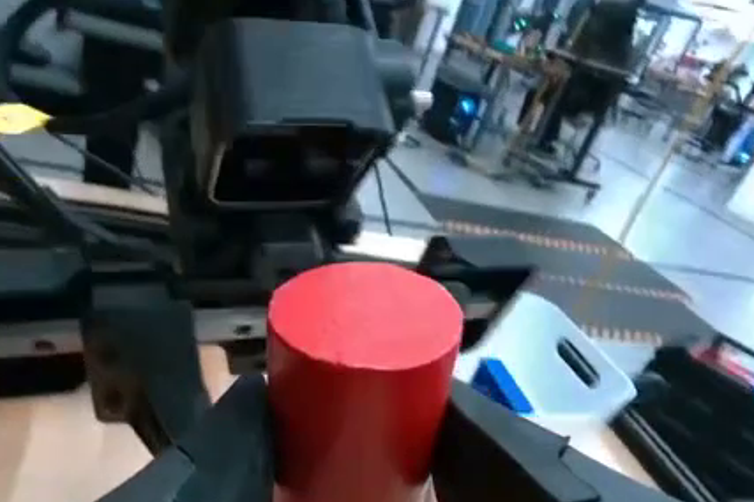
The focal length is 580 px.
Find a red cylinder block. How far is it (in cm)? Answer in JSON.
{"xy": [355, 419], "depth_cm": 8.1}
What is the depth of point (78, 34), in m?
0.85
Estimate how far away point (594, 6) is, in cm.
412.4
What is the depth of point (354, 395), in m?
0.08
